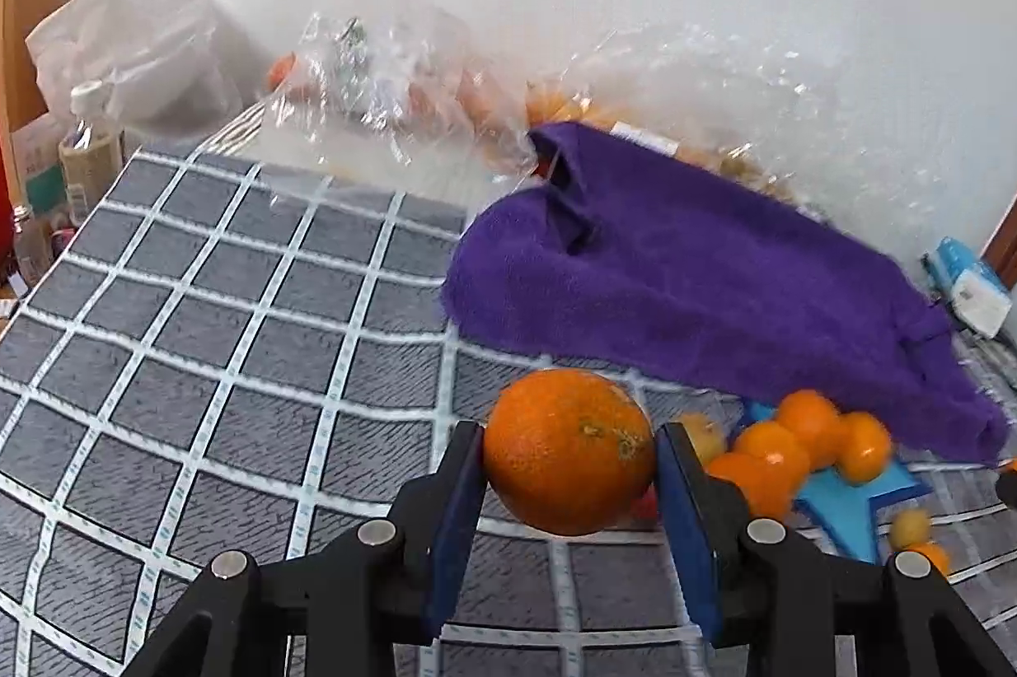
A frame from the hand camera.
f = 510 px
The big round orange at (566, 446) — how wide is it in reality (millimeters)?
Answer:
38 millimeters
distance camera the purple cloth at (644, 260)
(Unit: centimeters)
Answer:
30.4 centimeters
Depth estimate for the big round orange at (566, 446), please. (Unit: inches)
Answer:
4.0 inches
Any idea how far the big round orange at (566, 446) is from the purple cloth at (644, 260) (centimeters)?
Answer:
21.5 centimeters
